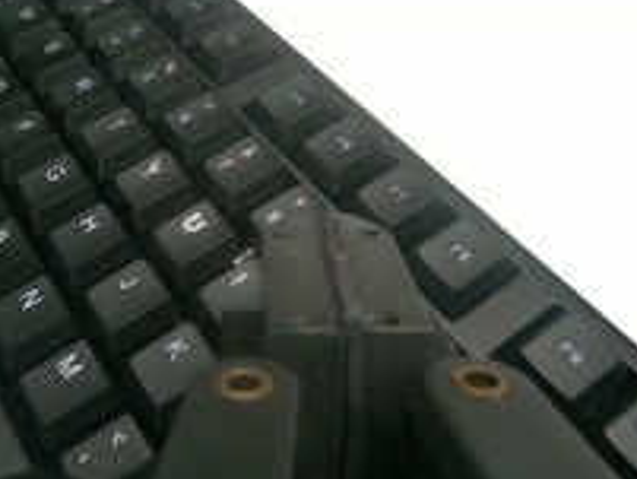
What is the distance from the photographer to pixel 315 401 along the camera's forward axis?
3.09 inches

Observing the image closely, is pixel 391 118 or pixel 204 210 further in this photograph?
pixel 391 118

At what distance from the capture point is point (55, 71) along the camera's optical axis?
7.04 inches

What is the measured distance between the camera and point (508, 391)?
71 millimetres

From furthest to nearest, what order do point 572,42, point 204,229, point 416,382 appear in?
point 572,42
point 204,229
point 416,382

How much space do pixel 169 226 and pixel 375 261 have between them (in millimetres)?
68

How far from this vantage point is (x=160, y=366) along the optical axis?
0.424ft

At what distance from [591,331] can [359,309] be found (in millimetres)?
70

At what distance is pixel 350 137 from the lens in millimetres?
162

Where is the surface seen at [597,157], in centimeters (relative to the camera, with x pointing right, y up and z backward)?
(7.4, 2.2, -19.0)

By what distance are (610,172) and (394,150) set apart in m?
0.06

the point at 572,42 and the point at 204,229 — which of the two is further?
the point at 572,42

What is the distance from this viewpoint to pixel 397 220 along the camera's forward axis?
0.15m

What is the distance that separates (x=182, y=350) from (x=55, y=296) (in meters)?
0.03

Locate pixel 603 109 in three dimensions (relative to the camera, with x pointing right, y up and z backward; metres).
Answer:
(0.080, 0.037, -0.200)

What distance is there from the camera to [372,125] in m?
0.17

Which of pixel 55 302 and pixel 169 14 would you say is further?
pixel 169 14

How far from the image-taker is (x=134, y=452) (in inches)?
4.73

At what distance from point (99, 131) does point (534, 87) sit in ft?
0.41

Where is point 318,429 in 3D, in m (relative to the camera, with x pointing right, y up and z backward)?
(0.000, -0.022, -0.079)

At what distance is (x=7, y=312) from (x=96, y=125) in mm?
53

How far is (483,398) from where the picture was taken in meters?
0.07

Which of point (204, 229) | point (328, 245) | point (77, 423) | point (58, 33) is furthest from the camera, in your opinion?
point (58, 33)
